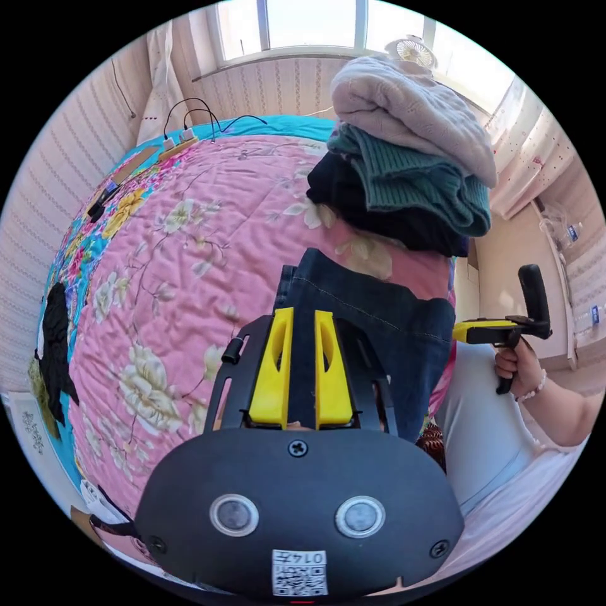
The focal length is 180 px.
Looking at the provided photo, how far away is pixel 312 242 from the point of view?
0.296 meters

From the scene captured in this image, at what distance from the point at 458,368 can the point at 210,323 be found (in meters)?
0.446

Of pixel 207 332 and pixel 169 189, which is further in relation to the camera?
pixel 169 189

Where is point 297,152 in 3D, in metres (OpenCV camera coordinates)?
(-0.027, -0.451, 0.394)

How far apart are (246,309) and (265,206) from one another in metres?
0.224

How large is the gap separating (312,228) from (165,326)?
0.321 meters

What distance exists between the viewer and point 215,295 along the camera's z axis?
0.899 feet

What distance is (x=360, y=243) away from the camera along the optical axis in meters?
0.296

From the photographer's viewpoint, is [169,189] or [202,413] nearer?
[202,413]

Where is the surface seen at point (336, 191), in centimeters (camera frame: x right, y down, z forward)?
(4.6, -18.7, 24.5)

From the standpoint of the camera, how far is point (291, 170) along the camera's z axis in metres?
0.367

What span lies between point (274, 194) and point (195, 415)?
0.454m

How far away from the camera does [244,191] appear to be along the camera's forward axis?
0.346 metres

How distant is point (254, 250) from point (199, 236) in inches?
5.42

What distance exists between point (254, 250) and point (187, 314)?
0.161 m

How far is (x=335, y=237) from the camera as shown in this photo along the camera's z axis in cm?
30.0

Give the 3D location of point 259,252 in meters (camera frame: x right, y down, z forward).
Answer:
(-0.082, -0.098, 0.292)

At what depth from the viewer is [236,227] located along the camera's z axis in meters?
0.315

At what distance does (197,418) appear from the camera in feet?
0.724

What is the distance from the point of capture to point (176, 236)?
0.309 meters

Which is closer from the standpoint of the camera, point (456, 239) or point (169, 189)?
point (456, 239)
